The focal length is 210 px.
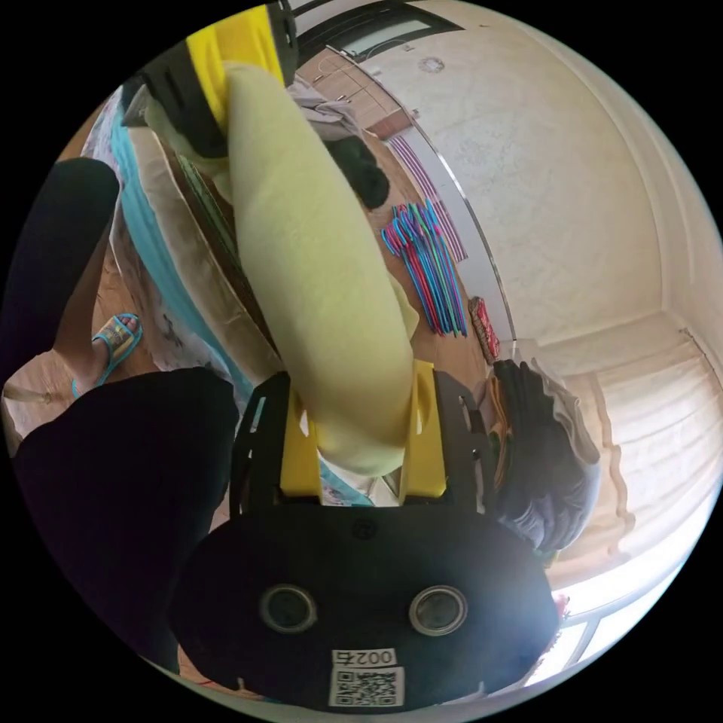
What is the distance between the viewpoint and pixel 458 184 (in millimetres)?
1460

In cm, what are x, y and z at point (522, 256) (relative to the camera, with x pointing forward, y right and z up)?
(162.5, 160.5, 109.8)

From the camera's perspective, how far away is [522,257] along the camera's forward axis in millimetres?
1631

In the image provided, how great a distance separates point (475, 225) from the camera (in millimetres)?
1644

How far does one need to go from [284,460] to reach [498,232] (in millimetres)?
2436

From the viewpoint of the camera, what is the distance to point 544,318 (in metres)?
1.840

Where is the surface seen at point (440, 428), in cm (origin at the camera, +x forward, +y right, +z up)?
(7.6, 2.9, -2.5)

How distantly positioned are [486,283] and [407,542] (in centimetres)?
245.9

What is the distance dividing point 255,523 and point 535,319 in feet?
9.059

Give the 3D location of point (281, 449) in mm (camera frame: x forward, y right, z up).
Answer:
(69, -30, -30)

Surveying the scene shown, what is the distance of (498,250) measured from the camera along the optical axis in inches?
66.78

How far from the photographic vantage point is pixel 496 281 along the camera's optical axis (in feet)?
6.163

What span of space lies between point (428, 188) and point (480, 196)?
0.506 metres

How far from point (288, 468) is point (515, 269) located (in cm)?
251.7

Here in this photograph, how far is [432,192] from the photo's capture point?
62.20 inches

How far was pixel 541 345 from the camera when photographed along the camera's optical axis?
200.6 centimetres

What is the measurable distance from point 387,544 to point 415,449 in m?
0.035

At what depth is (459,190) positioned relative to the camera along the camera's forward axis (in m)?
1.492
